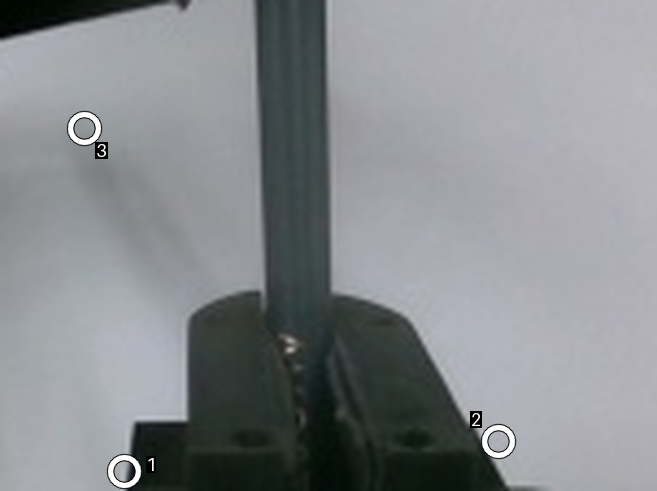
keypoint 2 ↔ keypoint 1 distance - 10 centimetres
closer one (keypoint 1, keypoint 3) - keypoint 1
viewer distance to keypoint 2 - 26 centimetres
